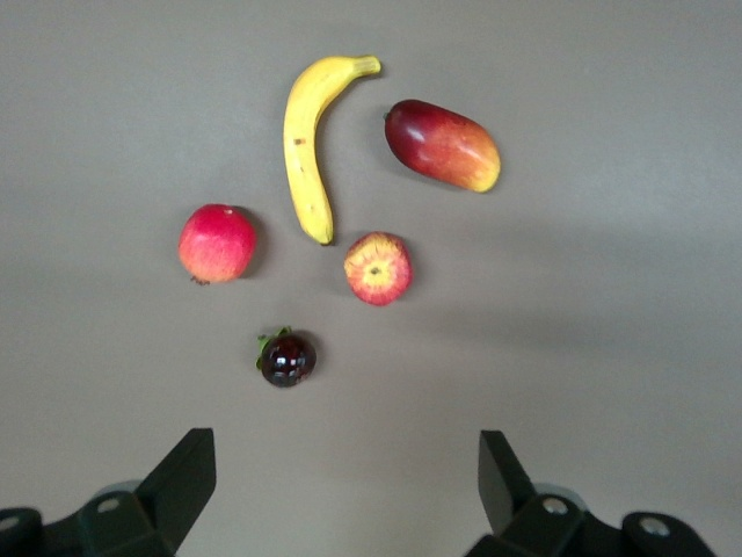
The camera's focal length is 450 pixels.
- What would you say the width of the pinkish-red round fruit seen at (218, 241) is?
- About 75 millimetres.
- In the real world, how wide is the small dark fruit seen at (288, 357)?
- About 58 millimetres.
- I'm trying to figure out if the red-yellow mango-like fruit seen at (444, 143) or the small dark fruit seen at (288, 357) is closer to the camera. Which?
- The red-yellow mango-like fruit.
- Where along the depth axis is the apple, counting from the camera?
- About 435 millimetres.
- What gripper opening do I need for the apple?
- About 66 millimetres.
- camera to the yellow banana distance pls
- About 441 millimetres.
